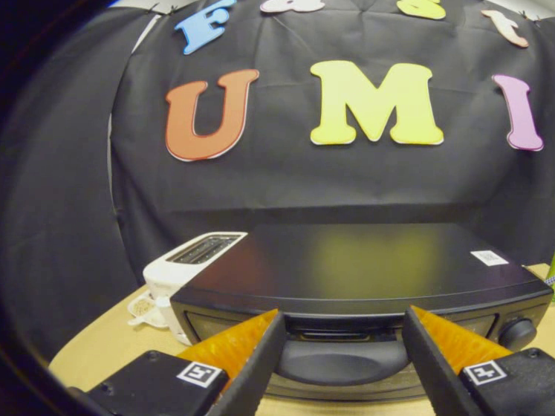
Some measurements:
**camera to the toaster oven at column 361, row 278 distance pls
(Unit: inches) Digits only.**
6.9

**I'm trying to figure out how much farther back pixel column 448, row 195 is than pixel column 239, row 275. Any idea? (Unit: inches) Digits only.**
11.2

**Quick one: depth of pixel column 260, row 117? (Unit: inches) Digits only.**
24.4

